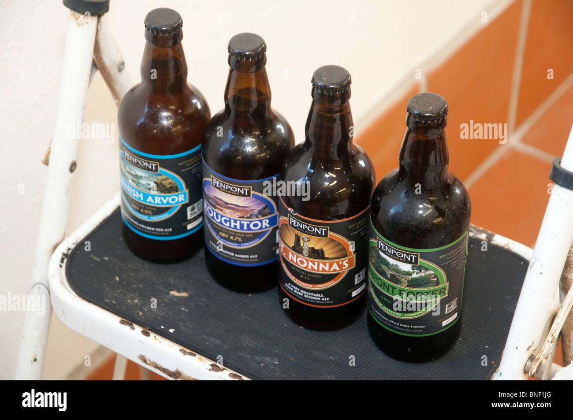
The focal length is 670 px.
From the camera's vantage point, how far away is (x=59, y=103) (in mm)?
872

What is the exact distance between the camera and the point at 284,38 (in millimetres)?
1247

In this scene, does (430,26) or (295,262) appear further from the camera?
(430,26)

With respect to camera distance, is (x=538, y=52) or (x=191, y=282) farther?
(x=538, y=52)

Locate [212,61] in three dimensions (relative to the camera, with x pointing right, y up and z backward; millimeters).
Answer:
(-129, 257, -1170)

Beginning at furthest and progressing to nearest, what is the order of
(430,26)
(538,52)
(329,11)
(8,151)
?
(538,52) > (430,26) > (329,11) > (8,151)

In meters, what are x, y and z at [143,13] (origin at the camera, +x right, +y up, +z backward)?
(-0.22, 0.31, -1.05)

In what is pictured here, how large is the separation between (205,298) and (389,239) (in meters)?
0.28

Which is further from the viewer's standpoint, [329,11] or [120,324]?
[329,11]

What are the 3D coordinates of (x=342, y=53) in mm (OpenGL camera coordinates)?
(114, 315, -1360)

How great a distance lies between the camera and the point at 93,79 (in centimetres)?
103

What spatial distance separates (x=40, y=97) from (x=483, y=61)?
121cm

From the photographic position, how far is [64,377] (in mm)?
1307

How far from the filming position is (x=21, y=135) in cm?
98

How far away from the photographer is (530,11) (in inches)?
75.3

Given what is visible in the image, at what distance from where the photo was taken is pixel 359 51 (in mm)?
1395

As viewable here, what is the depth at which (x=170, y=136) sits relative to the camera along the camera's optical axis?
0.81m

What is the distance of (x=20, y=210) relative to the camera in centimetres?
104

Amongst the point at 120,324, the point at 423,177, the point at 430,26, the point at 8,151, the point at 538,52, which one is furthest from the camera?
the point at 538,52

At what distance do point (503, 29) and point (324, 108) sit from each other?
1303 millimetres

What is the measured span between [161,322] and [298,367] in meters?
0.18

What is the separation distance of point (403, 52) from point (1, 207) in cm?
93
